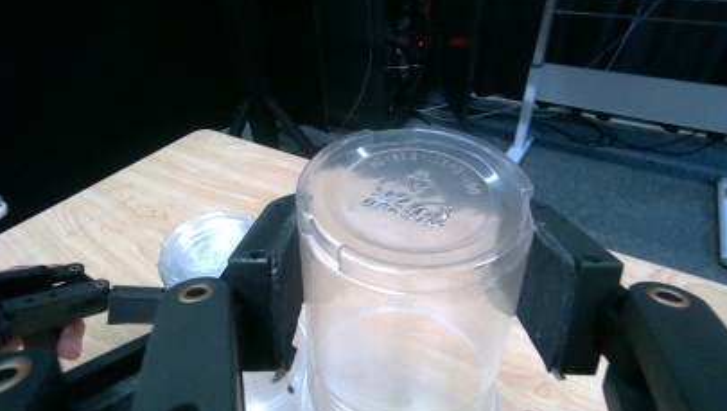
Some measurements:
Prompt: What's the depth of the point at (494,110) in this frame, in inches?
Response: 78 in, roughly.

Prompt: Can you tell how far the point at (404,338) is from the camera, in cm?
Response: Roughly 8 cm.

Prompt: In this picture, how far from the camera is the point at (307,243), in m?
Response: I'd estimate 0.08 m.

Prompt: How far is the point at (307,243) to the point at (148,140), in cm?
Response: It's about 131 cm.

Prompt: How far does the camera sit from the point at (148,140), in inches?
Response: I'd say 47 in.

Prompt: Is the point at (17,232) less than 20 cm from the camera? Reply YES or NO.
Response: NO

